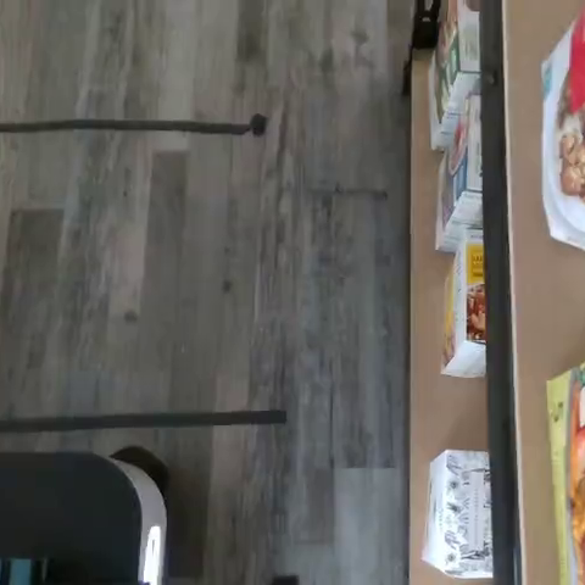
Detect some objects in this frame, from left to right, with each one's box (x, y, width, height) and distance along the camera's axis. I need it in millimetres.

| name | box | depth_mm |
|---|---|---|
| white patterned box | [423, 450, 69, 129] | 759 |
| white and yellow food box | [441, 229, 45, 149] | 864 |

